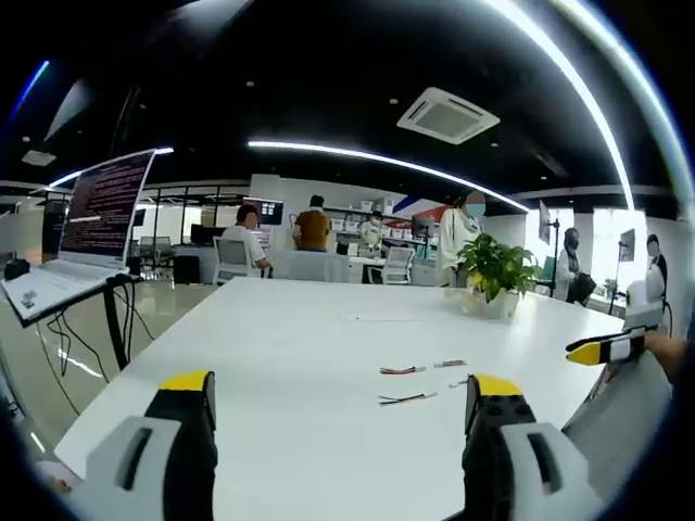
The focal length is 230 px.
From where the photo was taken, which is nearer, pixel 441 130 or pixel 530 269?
pixel 530 269

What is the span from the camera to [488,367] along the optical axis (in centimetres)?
39.3

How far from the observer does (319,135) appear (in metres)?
3.302

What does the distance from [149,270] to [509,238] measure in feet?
28.852

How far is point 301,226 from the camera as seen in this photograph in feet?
8.484

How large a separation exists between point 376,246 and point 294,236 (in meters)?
2.132

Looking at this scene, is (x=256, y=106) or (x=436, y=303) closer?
(x=436, y=303)

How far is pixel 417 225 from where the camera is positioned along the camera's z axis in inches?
170.93

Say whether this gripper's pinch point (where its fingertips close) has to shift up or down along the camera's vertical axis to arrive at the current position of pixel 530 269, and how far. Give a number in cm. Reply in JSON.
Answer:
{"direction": "up", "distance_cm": 5.3}

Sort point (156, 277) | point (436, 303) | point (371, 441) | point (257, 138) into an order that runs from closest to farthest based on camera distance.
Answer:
point (371, 441), point (436, 303), point (257, 138), point (156, 277)

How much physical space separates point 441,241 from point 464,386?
1.540 m

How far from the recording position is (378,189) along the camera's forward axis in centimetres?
585.2

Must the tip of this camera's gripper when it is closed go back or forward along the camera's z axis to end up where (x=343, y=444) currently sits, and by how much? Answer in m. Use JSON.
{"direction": "forward", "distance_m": 0.088}

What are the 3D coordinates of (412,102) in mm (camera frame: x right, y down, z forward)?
(805, -2007, 2127)

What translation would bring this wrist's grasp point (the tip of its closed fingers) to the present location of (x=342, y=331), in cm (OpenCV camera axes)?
(-0.3, 10.8, 45.6)

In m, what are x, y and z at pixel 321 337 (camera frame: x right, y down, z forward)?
(-0.055, 0.160, 0.534)

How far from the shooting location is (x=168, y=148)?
2.941m

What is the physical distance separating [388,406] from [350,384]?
0.078m

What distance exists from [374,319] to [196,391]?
0.654 metres

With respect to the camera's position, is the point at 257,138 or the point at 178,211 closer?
the point at 257,138

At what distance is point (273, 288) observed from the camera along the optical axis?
101.5 cm

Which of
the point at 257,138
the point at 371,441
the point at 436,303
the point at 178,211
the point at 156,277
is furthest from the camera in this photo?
the point at 178,211

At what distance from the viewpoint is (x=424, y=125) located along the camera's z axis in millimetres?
2379

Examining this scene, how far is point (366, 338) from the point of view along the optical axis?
0.551 m

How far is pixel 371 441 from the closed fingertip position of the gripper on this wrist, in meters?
0.185

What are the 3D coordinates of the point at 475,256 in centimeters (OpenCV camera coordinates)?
(51.9, -5.4, 81.1)

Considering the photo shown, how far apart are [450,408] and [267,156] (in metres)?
5.249
